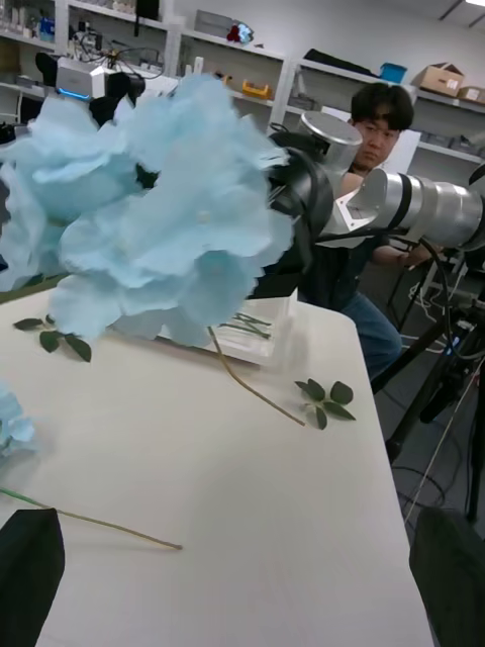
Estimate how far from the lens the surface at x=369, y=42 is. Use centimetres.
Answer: 489.4 centimetres
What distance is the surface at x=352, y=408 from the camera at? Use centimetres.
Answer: 71.2 centimetres
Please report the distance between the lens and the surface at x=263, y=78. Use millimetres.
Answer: 5145 millimetres
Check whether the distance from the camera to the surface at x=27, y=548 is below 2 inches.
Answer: Nope
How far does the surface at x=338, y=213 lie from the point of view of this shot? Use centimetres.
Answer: 41.7 centimetres
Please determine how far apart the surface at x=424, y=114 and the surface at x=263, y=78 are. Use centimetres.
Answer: 211.5 centimetres
